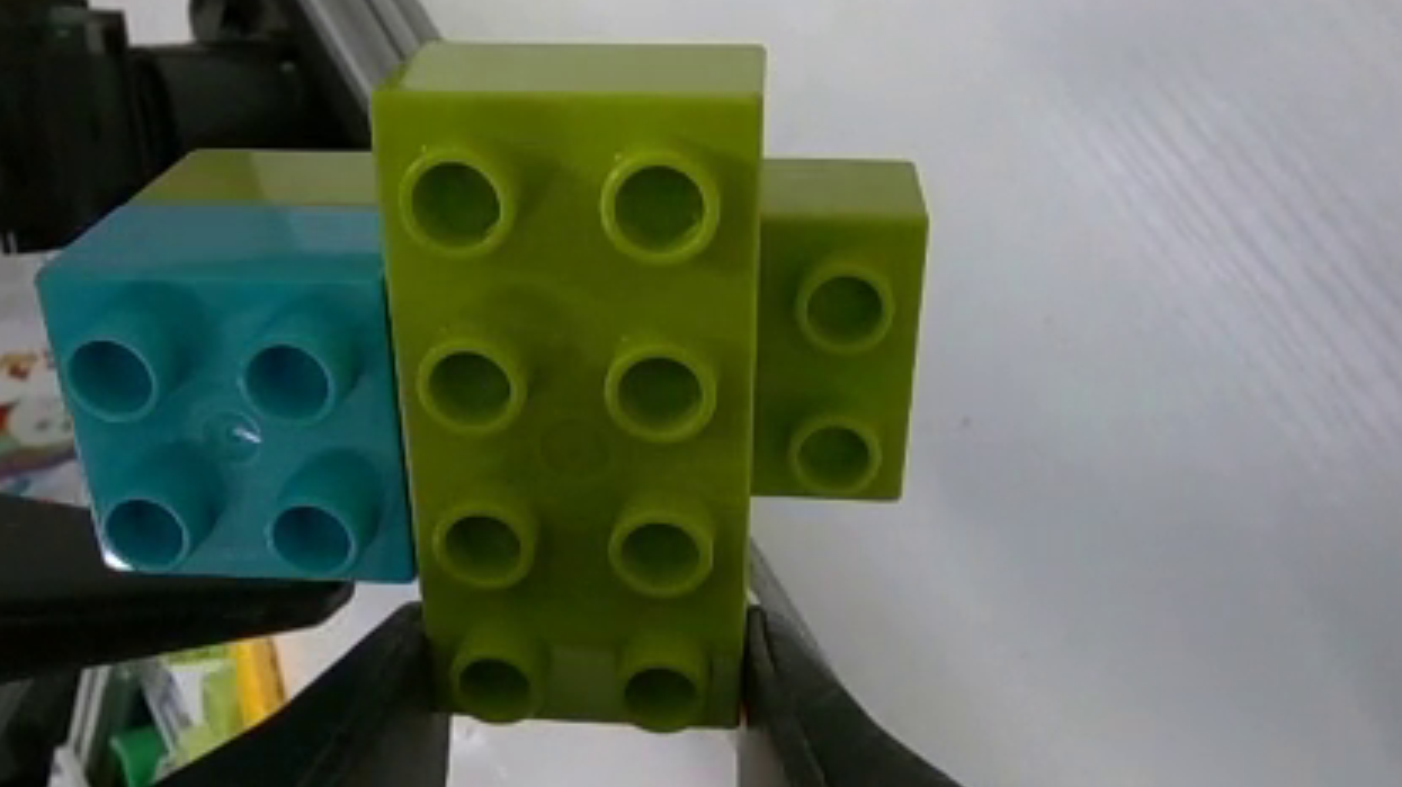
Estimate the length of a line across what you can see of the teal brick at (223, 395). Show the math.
Physical size ≈ 3.6 cm
Edges: (204, 204), (242, 577)
Apparent size = √((242 − 204)² + (577 − 204)²) = 375 px
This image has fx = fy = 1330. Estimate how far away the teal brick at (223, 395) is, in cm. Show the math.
Depth = focal length × physical size ÷ apparent size = 1330 × 3.6 ÷ 375 = 12.8 cm
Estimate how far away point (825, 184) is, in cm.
12.7
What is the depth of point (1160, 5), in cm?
25.3
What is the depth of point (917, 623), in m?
0.338
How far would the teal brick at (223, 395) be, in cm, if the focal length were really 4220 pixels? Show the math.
Depth = focal length × physical size ÷ apparent size = 4220 × 3.6 ÷ 375 = 40.5 cm
